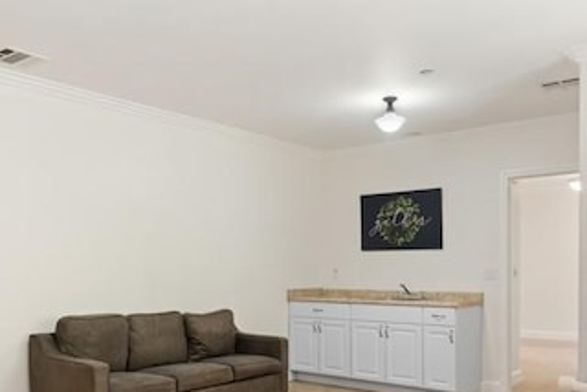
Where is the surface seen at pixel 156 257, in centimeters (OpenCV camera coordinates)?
(-117, 53, 484)

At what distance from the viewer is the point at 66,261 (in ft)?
13.6

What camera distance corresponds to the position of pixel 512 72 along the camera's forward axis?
4.20 meters

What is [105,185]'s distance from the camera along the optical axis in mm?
4490

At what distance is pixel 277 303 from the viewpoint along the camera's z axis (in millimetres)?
6111

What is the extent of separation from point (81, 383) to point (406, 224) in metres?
3.84

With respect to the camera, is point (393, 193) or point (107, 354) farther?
point (393, 193)

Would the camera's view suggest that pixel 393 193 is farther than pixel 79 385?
Yes

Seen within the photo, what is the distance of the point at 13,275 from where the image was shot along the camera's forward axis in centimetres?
379

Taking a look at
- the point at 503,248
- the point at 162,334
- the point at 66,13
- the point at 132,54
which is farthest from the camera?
the point at 503,248

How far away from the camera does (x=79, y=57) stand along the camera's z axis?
3.69m

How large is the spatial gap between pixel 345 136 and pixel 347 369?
2.35m

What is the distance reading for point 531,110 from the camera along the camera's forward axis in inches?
206

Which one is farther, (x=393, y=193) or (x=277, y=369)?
(x=393, y=193)

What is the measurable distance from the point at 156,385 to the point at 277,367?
128cm

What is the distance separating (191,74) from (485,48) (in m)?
1.87

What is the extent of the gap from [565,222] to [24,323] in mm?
8310

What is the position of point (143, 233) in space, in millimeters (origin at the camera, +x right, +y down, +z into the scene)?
(-1248, 322, 4755)

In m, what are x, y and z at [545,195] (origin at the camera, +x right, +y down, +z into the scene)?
(3.96, 0.04, 9.62)

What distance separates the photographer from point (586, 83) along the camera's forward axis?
12.6ft

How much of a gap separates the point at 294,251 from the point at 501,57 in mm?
3181

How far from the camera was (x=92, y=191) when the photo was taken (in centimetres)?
439

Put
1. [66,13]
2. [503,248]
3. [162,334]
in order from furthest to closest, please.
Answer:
1. [503,248]
2. [162,334]
3. [66,13]
